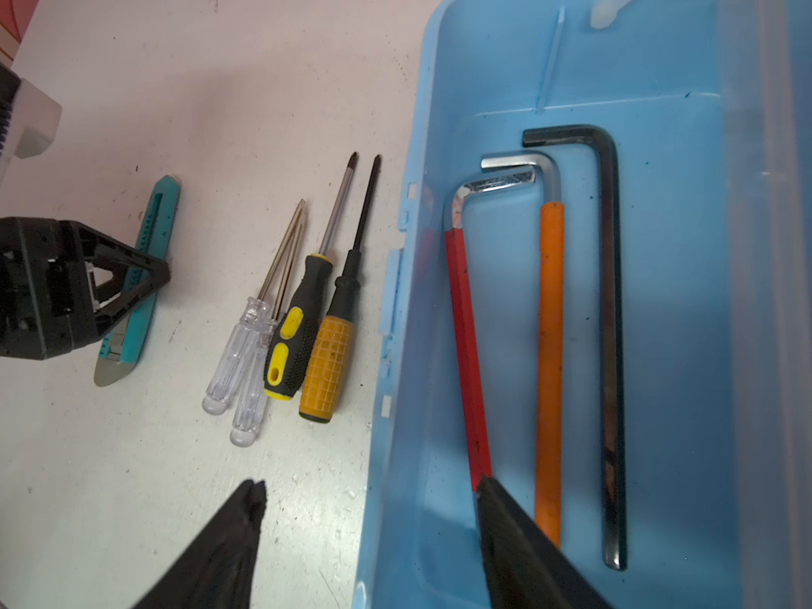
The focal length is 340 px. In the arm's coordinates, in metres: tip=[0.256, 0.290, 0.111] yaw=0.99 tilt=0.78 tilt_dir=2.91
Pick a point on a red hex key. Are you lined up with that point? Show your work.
Red hex key: pixel (467, 343)
Going straight down, the gripper lands at: (385, 475)
Offset right in the image ≈ 0.030 m
Offset up in the image ≈ 0.051 m
Image right, in the arm's axes = (cos(yaw), sin(yaw)) = (cos(0.99), sin(0.99)) = (0.549, 0.836)
Image up, in the arm's axes = (-sin(yaw), cos(yaw)) = (-0.836, 0.549)
Move = offset right × image right + offset up × image up = 0.030 × (0.549, 0.836) + 0.051 × (-0.836, 0.549) = (-0.026, 0.053) m
Target = tip + move = (0.256, 0.290) + (-0.026, 0.053) = (0.230, 0.343) m
Distance to move = √((-0.026)² + 0.053²) = 0.059 m
Lined up (within 0.02 m)? 0.059 ≥ 0.02, so no
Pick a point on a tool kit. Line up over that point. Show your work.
Tool kit: pixel (675, 221)
Going straight down, the gripper lands at: (385, 475)
Offset right in the image ≈ 0.132 m
Offset up in the image ≈ 0.102 m
Image right, in the arm's axes = (cos(yaw), sin(yaw)) = (cos(0.99), sin(0.99)) = (0.549, 0.836)
Image up, in the arm's axes = (-sin(yaw), cos(yaw)) = (-0.836, 0.549)
Move = offset right × image right + offset up × image up = 0.132 × (0.549, 0.836) + 0.102 × (-0.836, 0.549) = (-0.013, 0.166) m
Target = tip + move = (0.256, 0.290) + (-0.013, 0.166) = (0.243, 0.456) m
Distance to move = √((-0.013)² + 0.166²) = 0.167 m
Lined up before moving (within 0.02 m)? 0.167 ≥ 0.02, so no
